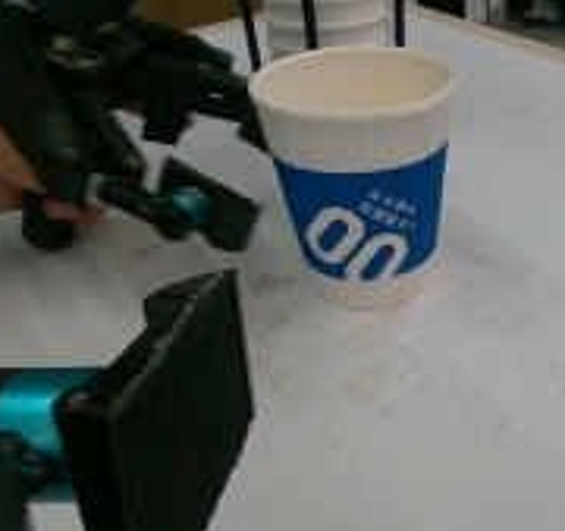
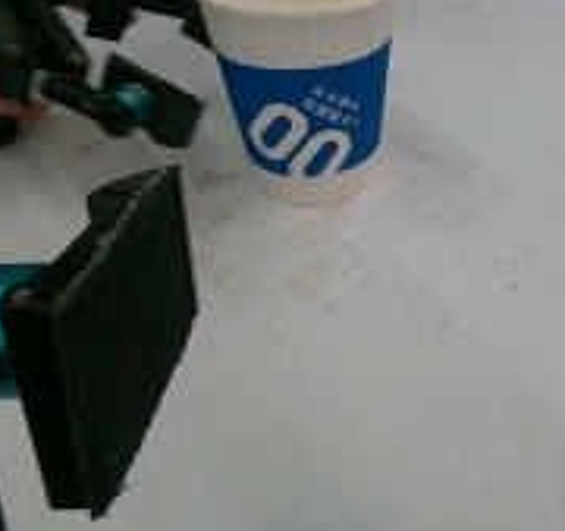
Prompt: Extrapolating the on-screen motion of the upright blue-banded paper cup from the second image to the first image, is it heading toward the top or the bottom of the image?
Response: the bottom

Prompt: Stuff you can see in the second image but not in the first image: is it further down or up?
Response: down

